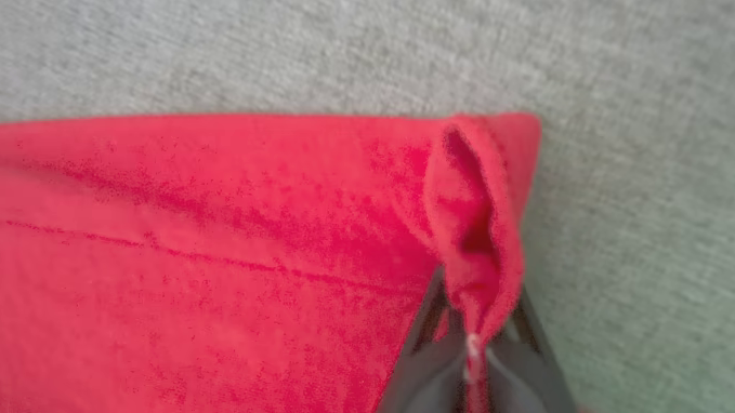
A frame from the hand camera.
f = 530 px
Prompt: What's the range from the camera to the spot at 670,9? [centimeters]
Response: 8.1cm

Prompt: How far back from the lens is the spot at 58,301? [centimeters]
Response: 12.1cm

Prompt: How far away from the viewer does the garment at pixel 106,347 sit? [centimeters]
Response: 11.9cm

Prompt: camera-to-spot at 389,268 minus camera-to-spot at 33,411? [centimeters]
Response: -3.2cm

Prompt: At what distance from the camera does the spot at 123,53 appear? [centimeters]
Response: 11.1cm

